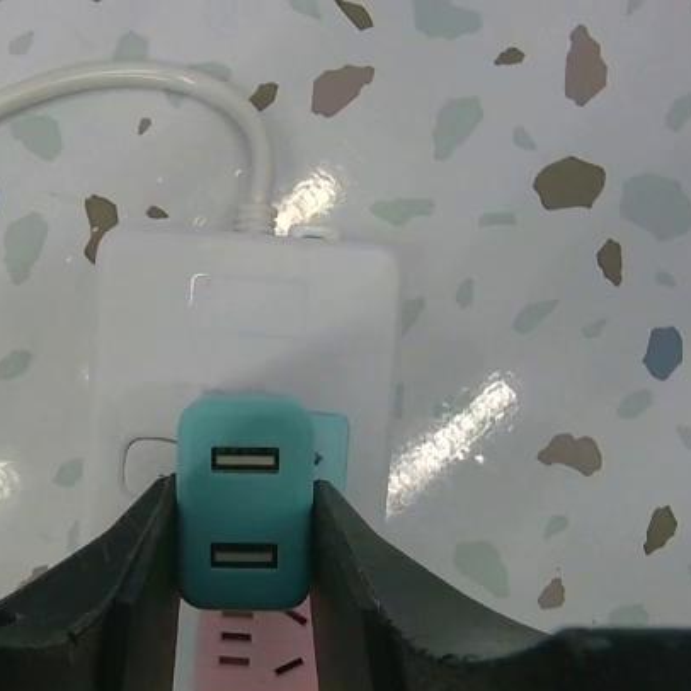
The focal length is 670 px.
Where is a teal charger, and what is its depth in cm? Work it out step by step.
Pixel: (247, 458)
Edges: (245, 395), (245, 608)
Size in the image = 608 - 395 = 213 px
Real size ≈ 4.0 cm
Distance = focal length * real size / size in the image = 670 * 4.0 / 213 = 12.6 cm
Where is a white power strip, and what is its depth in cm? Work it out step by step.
Pixel: (206, 310)
Edges: (93, 382), (392, 400)
Size in the image = sqrt((392 - 93)^2 + (400 - 382)^2) = 300 px
Real size ≈ 7.6 cm
Distance = focal length * real size / size in the image = 670 * 7.6 / 300 = 17.0 cm
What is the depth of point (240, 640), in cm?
17.0
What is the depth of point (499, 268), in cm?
19.7
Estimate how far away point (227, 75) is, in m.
0.193
